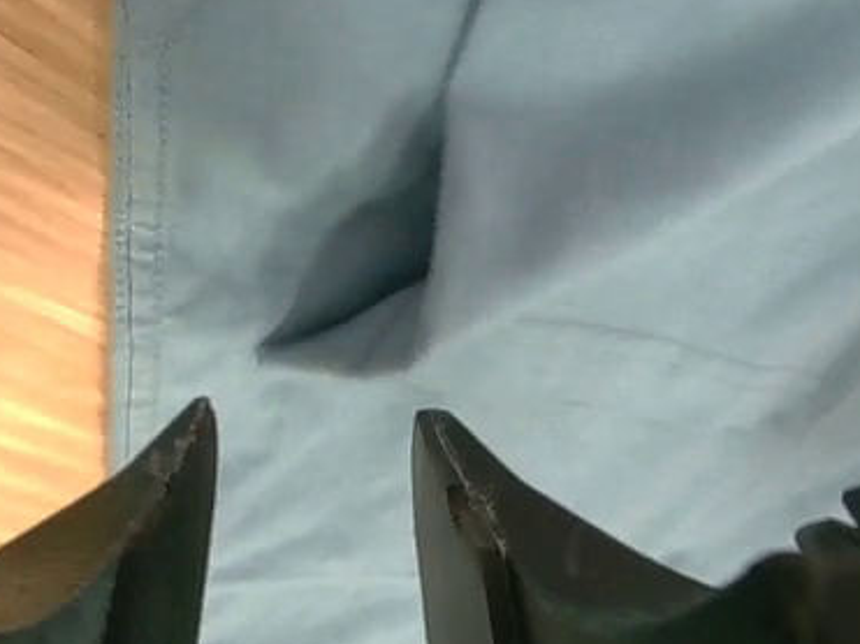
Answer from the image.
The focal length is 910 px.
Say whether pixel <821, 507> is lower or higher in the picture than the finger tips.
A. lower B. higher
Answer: A. lower
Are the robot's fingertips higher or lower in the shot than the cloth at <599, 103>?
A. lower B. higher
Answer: A. lower
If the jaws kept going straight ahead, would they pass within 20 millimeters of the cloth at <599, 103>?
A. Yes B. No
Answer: B. No
